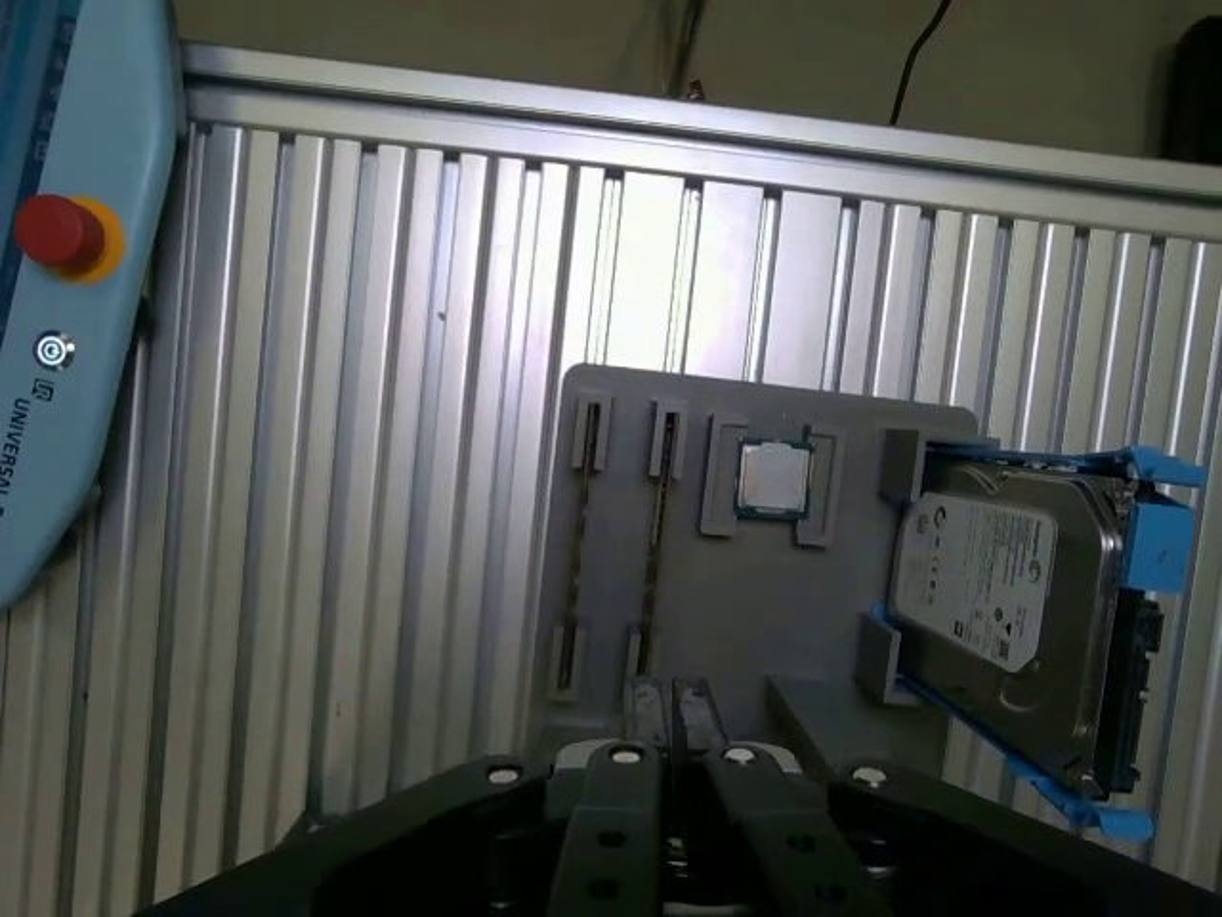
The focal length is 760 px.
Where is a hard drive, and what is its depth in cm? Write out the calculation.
Position in the image: (1033, 640)
Edges: (1006, 746), (1046, 466)
Span in pixels = sqrt((1046 - 1006)^2 + (746 - 466)^2) = 283 px
Real span: about 10.1 cm
Distance from the camera = focal length * real span / span in pixels = 760 * 10.1 / 283 = 27.1 cm
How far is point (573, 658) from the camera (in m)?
0.351
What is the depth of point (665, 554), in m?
0.369
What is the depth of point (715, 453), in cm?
35.9
